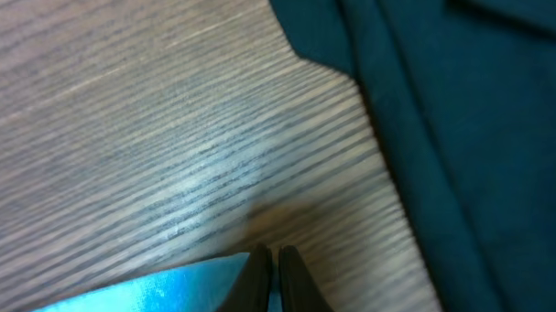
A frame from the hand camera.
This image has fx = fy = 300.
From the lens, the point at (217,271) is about 10.5 centimetres away.
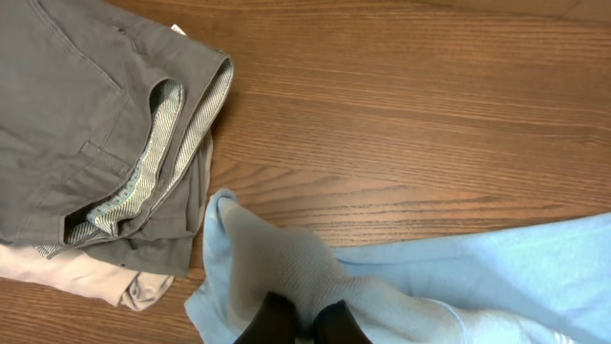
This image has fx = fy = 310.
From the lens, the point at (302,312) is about 7.2 centimetres away.
